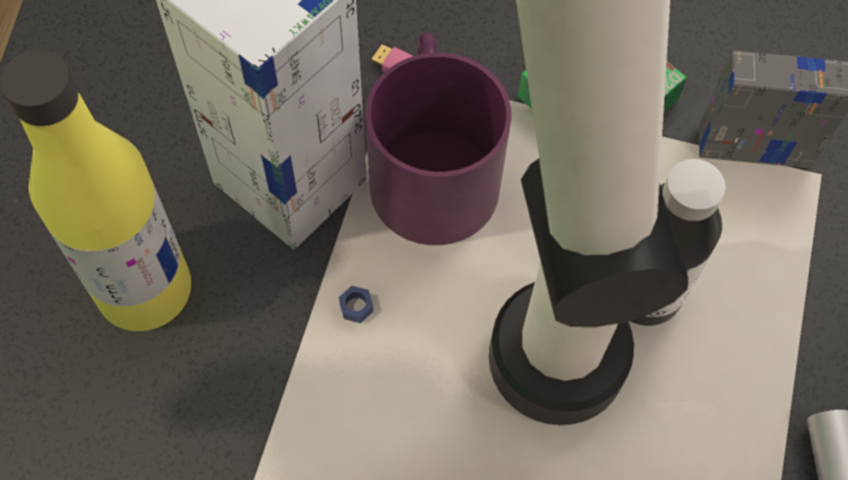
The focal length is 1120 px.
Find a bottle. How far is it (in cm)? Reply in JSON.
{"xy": [96, 198], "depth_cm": 55.5}
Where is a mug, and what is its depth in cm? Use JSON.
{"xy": [436, 135], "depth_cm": 75.0}
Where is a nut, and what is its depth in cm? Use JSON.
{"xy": [351, 295], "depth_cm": 69.5}
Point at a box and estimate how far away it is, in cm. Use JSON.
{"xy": [774, 109], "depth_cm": 69.0}
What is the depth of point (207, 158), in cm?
70.3
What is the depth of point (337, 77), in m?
0.608
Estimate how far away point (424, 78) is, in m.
0.693
